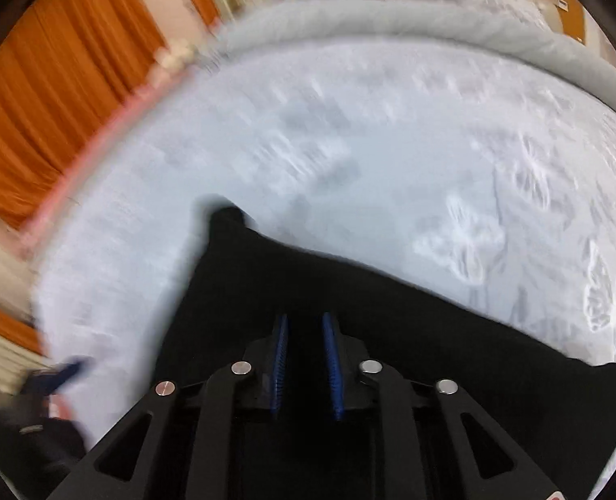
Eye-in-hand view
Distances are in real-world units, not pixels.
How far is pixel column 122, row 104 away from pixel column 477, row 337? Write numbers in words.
ninety-eight inches

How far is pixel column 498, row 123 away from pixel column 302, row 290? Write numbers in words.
twelve inches

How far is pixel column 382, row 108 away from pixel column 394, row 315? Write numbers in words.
eleven inches

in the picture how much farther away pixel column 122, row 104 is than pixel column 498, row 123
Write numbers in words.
forty-seven inches

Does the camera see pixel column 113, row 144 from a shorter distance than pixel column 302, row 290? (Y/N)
N

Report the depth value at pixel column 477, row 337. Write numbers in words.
five inches

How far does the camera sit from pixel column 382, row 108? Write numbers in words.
eleven inches

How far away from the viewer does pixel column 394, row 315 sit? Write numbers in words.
five inches

